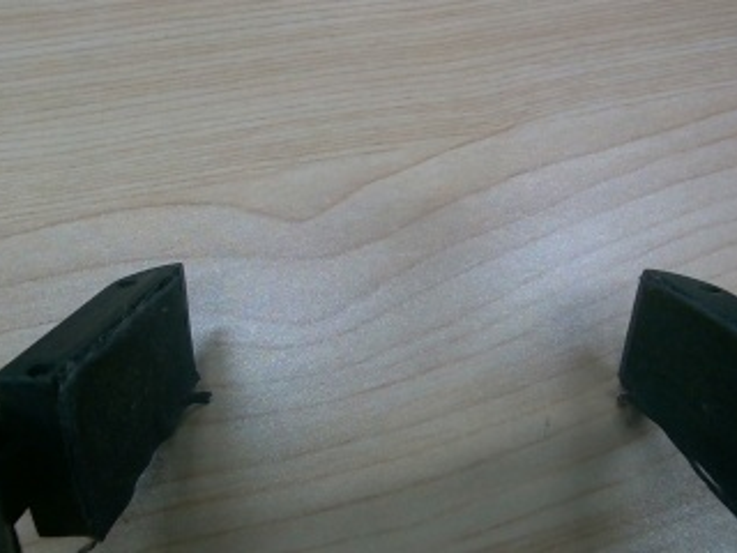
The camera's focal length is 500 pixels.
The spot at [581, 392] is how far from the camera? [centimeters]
10.1 cm

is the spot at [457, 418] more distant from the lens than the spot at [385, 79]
no

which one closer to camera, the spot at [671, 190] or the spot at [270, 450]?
the spot at [270, 450]

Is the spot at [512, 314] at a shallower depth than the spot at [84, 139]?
yes

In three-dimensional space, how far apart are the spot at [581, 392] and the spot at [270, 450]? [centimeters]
6.2 cm

